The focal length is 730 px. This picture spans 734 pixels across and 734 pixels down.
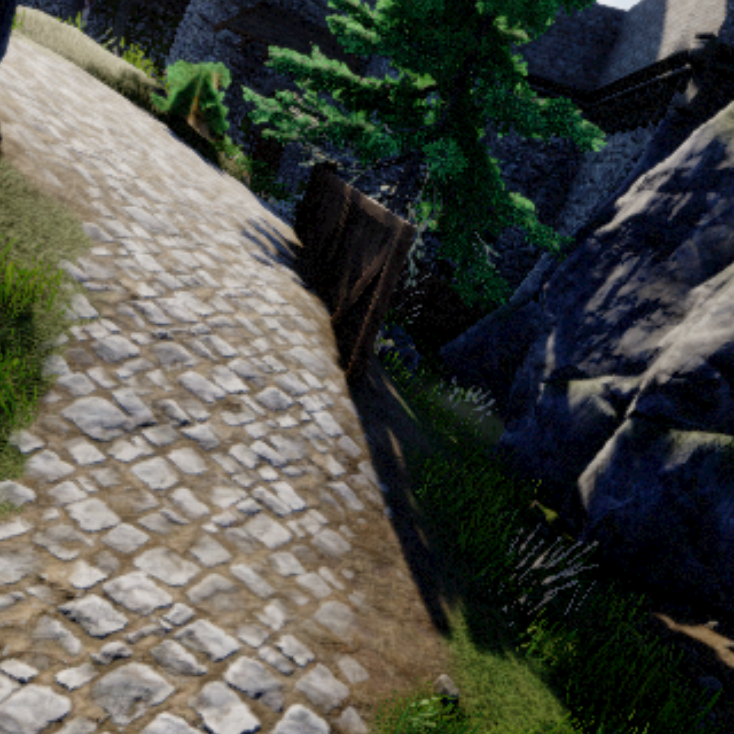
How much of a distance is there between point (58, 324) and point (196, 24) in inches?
1073

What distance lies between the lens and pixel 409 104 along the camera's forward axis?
13.7m

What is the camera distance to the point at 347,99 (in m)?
14.2

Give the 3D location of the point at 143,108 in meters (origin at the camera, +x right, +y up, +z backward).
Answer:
(-4.19, 4.85, -16.90)

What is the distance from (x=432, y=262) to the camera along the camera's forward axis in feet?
99.9

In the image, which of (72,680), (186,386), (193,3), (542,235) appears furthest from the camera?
(193,3)

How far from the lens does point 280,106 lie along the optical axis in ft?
46.1

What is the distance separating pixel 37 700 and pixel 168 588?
1.16 metres

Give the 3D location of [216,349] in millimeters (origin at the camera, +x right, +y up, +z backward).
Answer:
(-1492, 97, -8240)

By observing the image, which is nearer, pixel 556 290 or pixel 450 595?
pixel 450 595

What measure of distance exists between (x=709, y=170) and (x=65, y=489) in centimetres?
1175

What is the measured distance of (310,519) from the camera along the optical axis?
21.6ft

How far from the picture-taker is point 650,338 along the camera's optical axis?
11.8 m

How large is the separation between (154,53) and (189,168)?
101ft

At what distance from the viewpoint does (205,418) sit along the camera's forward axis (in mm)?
7188

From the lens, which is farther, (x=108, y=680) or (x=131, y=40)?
(x=131, y=40)

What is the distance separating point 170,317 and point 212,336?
43 centimetres

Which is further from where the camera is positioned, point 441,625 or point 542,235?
point 542,235

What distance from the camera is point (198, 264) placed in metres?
9.80

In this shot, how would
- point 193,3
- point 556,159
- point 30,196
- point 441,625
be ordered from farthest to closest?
point 193,3, point 556,159, point 30,196, point 441,625

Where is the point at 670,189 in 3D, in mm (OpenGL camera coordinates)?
(5501, 3135, -13276)

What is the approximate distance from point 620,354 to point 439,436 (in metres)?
3.50

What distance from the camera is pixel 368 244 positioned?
10.2 m
